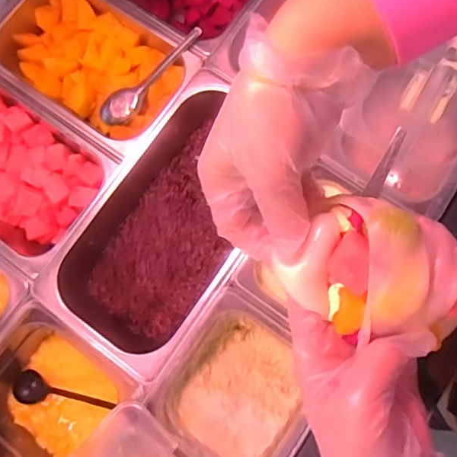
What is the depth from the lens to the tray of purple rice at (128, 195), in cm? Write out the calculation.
Edges: (227, 87), (56, 315)
True size across the view ≈ 34.9 cm
Size in the image = √((227 - 56)² + (315 - 87)²) = 285 px
Focal length ≈ 500 px
Depth = focal length × true size / size in the image = 500 × 34.9 / 285 = 61.2 cm
